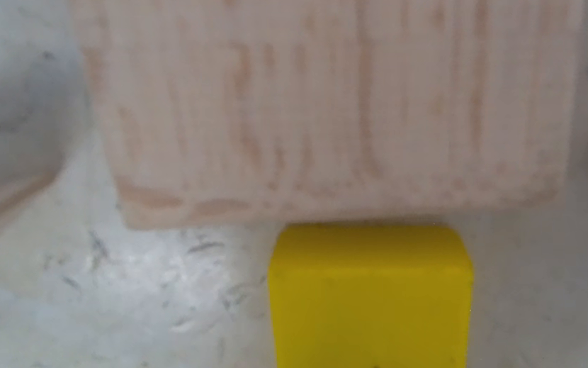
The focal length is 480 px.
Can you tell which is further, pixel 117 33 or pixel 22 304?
pixel 22 304

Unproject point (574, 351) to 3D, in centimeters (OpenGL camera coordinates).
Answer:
(5.2, -2.9, -8.1)

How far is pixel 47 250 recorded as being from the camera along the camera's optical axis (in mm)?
87

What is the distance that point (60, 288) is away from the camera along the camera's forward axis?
9.0cm

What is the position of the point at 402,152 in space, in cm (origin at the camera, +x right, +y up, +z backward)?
(1.4, 0.4, -5.9)

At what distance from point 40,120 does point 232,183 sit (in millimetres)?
34

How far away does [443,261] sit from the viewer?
0.209 feet

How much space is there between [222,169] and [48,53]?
0.106 feet

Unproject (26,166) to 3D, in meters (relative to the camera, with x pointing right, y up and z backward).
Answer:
(-0.040, 0.002, -0.082)

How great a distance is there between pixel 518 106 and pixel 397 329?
33 mm

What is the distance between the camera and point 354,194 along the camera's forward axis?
62 millimetres

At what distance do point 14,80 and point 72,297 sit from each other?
3.5cm

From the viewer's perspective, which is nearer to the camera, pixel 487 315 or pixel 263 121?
pixel 263 121

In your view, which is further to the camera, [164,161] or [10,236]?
[10,236]

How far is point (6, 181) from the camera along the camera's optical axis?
0.083 metres

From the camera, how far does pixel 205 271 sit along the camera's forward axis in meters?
0.085

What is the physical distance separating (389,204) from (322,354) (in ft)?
0.080

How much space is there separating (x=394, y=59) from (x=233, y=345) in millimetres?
58

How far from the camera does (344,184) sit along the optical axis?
61mm

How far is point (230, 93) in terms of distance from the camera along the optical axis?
0.060m

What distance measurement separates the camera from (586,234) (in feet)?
0.238
